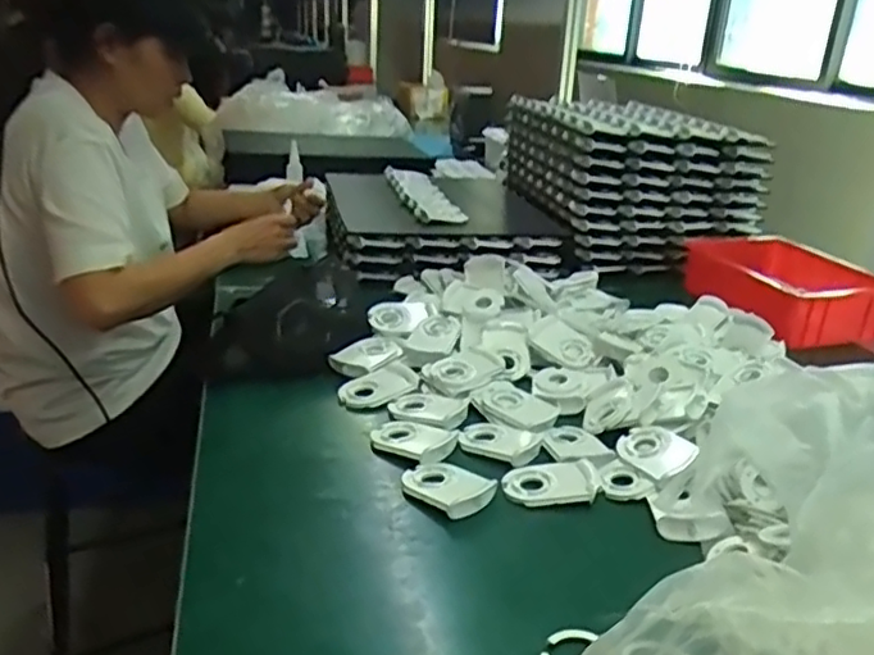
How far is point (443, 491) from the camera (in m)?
0.636
